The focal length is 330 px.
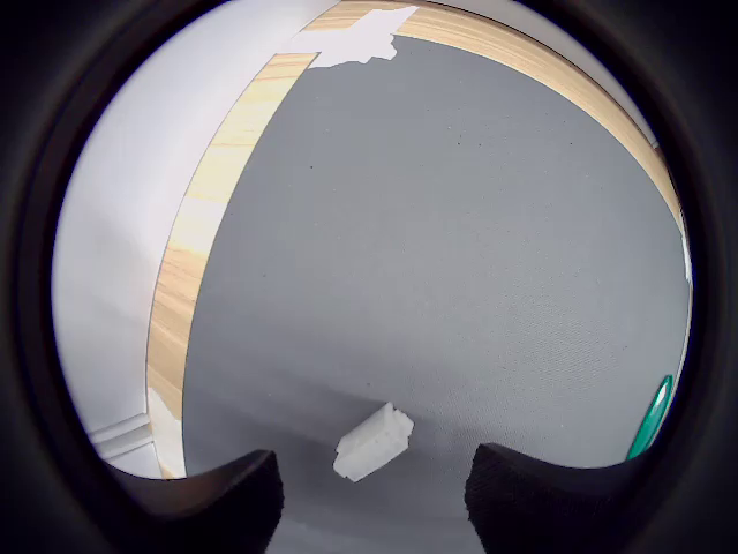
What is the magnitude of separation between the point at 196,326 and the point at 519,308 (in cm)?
13.2

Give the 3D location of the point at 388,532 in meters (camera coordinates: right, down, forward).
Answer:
(0.007, 0.118, 0.104)

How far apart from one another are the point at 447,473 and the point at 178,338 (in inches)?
5.20

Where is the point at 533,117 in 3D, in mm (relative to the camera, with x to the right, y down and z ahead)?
(81, -85, 117)

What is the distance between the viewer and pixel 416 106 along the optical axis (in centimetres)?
12.1

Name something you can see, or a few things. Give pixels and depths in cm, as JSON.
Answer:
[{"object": "white terminal", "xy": [374, 441], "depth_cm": 8.8}]

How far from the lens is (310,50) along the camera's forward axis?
0.132 metres

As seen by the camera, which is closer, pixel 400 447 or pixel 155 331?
pixel 400 447

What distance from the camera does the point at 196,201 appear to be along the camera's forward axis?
0.127 meters

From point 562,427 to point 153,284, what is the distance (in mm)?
205

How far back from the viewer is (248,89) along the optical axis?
13.2 centimetres

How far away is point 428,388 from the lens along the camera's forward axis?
0.362ft

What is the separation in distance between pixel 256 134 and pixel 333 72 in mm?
52

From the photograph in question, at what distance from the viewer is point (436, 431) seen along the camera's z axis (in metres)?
0.108

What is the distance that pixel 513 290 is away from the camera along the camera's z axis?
0.363ft

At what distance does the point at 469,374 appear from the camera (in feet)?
0.359
